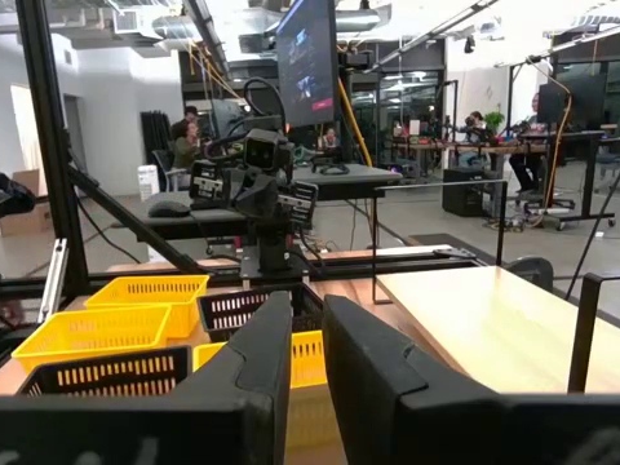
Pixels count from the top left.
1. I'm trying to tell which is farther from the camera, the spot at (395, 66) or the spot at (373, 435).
spot at (395, 66)
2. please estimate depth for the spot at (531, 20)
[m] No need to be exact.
4.6
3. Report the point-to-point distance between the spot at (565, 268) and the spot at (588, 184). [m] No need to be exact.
1.4
